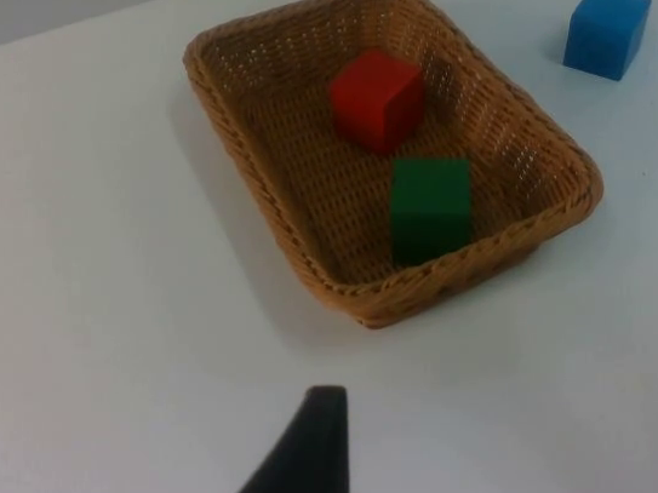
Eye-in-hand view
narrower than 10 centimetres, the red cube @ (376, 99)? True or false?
true

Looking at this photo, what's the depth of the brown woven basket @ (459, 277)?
44.2 centimetres

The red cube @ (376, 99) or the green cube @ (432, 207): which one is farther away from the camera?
the red cube

